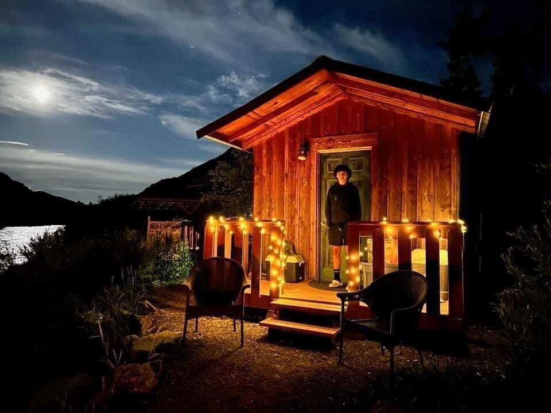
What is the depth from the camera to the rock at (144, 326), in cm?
459.0
